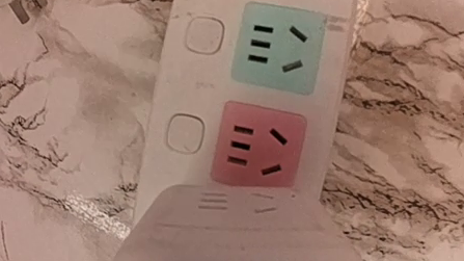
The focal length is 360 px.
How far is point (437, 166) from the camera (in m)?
0.154
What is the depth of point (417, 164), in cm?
15.6
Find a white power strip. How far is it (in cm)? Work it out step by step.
Pixel: (260, 34)
Edges: (161, 60), (342, 91)
Apparent span = sqrt((342 - 161)^2 + (91 - 60)^2) = 184 px
True span: about 7.6 cm
Distance = focal length * true span / apparent span = 360 * 7.6 / 184 = 14.9 cm
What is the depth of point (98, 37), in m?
0.190
